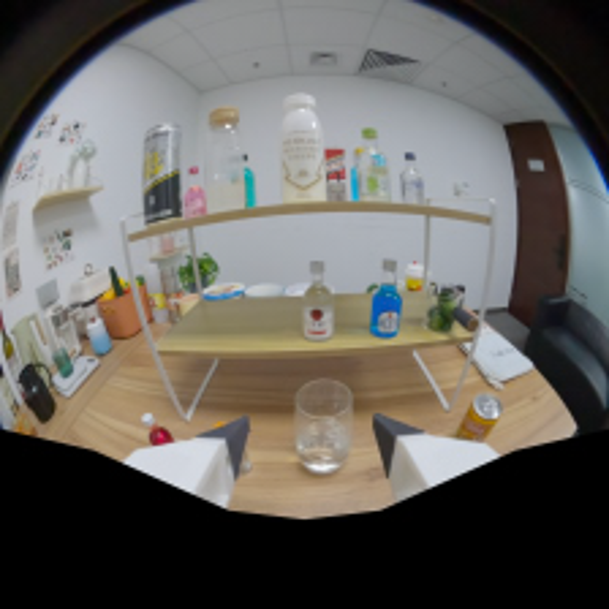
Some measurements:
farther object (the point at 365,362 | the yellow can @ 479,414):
The point at 365,362
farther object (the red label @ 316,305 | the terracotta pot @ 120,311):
The terracotta pot
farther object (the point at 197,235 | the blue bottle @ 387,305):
The point at 197,235
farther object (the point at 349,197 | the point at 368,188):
The point at 349,197
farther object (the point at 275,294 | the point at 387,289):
The point at 275,294
